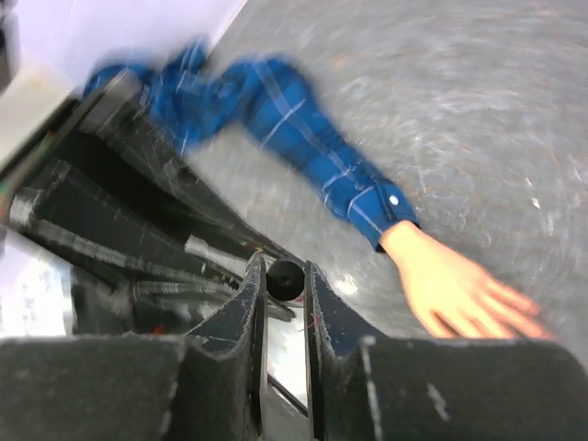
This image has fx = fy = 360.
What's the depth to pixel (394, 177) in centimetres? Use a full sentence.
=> The camera depth at pixel (394, 177) is 48.2 centimeters.
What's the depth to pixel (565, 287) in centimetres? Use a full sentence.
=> The camera depth at pixel (565, 287) is 37.8 centimeters.
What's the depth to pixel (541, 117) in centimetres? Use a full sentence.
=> The camera depth at pixel (541, 117) is 43.9 centimeters.
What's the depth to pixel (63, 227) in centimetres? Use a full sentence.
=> The camera depth at pixel (63, 227) is 12.7 centimeters.
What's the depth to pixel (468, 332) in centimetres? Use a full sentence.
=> The camera depth at pixel (468, 332) is 37.3 centimeters.
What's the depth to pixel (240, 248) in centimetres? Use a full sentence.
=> The camera depth at pixel (240, 248) is 18.6 centimeters.
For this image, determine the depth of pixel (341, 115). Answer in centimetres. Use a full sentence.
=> From the lens, pixel (341, 115) is about 54.2 centimeters away.
